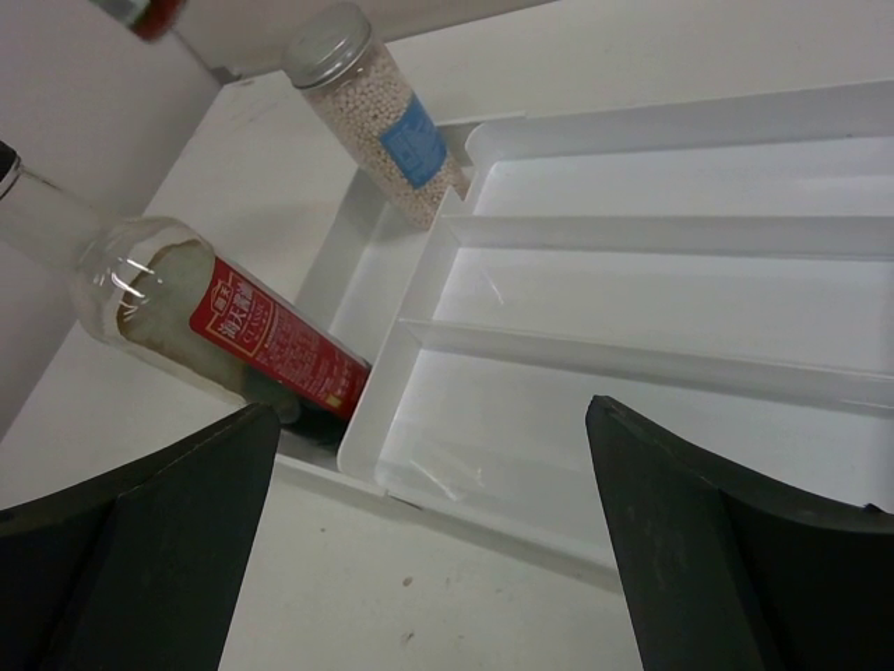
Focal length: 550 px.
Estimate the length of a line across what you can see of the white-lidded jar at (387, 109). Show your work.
Real span ≈ 5.6 cm
Edges: (343, 143), (413, 90)
Span in the image = √((413 - 343)² + (143 - 90)²) = 88 px
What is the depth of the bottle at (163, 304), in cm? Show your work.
Real span ≈ 6.0 cm
Edges: (139, 357), (196, 234)
Span in the image = √((196 - 139)² + (357 - 234)²) = 136 px
Depth = focal length · real span / span in the image = 550 · 6.0 / 136 = 24.3 cm
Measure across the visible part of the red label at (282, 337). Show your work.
Real span ≈ 3.5 cm
Edges: (262, 371), (297, 315)
Span in the image = √((297 - 262)² + (371 - 315)²) = 66 px
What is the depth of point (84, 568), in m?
0.07
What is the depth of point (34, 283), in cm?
64.3
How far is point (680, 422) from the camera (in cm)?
27.4
